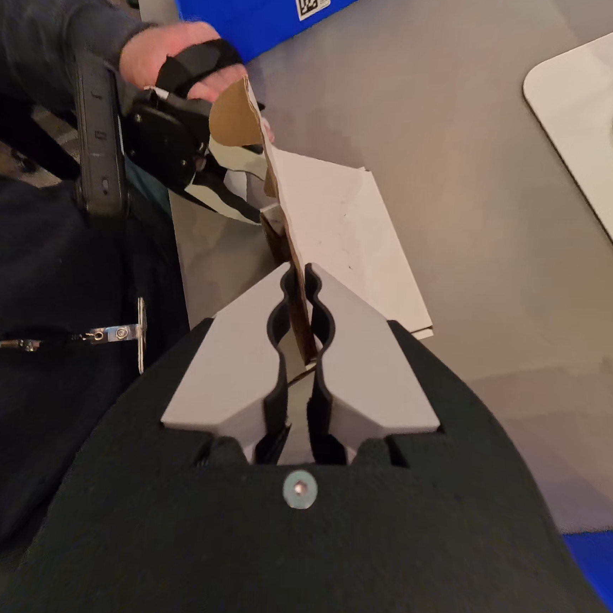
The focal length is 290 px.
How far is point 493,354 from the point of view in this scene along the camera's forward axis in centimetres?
26.3

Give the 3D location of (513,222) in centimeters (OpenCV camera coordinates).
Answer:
(19.5, -8.0, 27.3)

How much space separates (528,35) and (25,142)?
65.9cm

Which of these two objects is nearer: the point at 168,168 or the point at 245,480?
the point at 245,480

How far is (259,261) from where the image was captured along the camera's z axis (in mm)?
318

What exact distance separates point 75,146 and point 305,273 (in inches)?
71.84

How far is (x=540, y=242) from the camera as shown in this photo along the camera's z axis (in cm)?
26.7

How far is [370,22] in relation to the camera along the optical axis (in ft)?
1.085

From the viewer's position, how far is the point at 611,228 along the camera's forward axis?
0.255 m

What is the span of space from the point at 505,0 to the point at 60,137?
190.6cm

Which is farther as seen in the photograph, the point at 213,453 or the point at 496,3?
the point at 496,3

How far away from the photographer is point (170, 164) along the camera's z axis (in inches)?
9.26

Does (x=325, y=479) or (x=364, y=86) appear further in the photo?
(x=364, y=86)

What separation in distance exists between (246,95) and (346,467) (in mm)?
179

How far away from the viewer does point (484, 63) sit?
0.979 feet

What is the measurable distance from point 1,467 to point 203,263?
0.234 metres

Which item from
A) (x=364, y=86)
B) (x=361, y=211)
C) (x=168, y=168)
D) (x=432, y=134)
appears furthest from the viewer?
(x=364, y=86)

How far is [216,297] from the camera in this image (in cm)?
32.2

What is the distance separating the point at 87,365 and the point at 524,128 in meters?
0.476

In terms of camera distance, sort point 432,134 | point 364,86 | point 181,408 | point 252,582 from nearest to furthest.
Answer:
point 252,582 → point 181,408 → point 432,134 → point 364,86

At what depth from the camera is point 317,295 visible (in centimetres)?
10.7

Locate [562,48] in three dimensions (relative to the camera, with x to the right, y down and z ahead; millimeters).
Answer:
(258, -262, 285)

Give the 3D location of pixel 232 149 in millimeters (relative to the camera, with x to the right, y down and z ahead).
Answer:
(-58, -123, 215)
